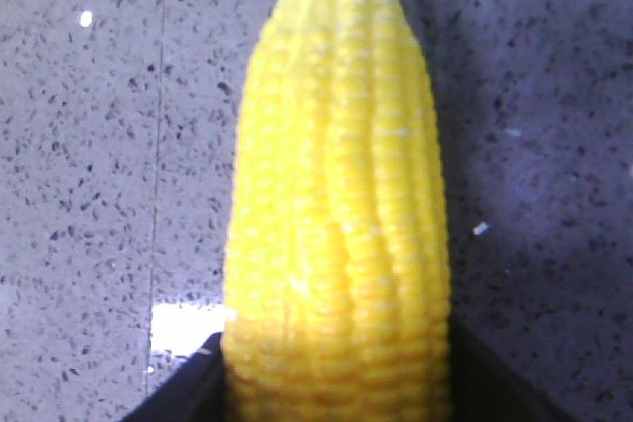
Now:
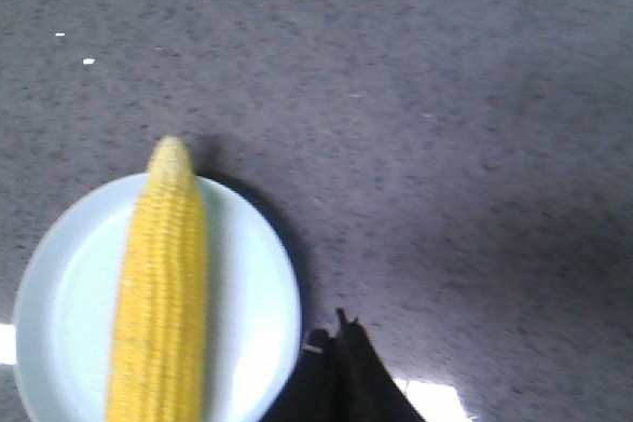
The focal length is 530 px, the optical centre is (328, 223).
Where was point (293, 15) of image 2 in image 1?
out of view
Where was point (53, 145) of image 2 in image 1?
out of view
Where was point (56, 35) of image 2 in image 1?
out of view
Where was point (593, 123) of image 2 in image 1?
out of view
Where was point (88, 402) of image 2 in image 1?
out of view
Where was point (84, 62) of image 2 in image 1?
out of view
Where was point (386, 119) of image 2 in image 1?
out of view
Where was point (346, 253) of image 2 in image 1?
out of view
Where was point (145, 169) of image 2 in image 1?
out of view
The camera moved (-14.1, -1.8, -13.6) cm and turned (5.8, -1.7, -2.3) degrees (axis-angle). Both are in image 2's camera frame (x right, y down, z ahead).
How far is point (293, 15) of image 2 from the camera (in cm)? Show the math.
Match in image 1: out of view, so can't triangulate
Estimated depth ≈ 33.6 cm
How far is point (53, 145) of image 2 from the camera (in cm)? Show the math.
Match in image 1: out of view, so can't triangulate
Estimated depth ≈ 36.7 cm
